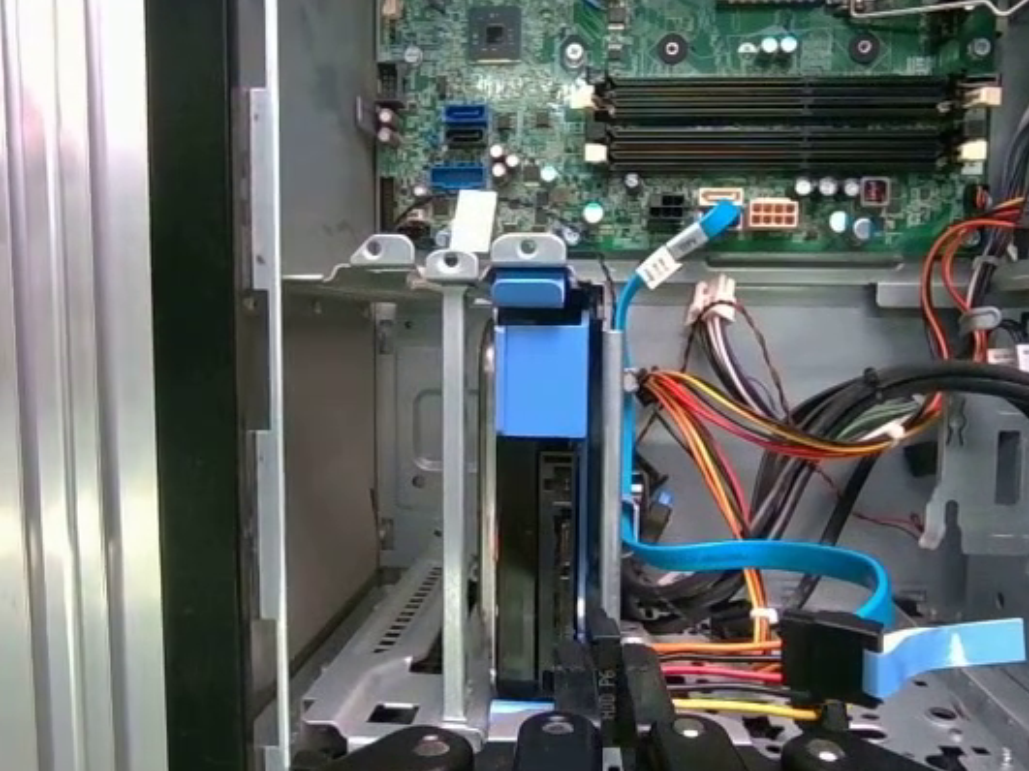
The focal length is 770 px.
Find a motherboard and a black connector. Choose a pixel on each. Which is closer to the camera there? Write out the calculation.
Motherboard: at (617, 74), depth ~ 30.8 cm
Black connector: at (824, 642), depth ~ 13.1 cm
Comparison: 13.1 < 30.8
Answer: black connector
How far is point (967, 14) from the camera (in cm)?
29.2
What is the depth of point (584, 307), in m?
0.182
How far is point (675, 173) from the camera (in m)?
0.308
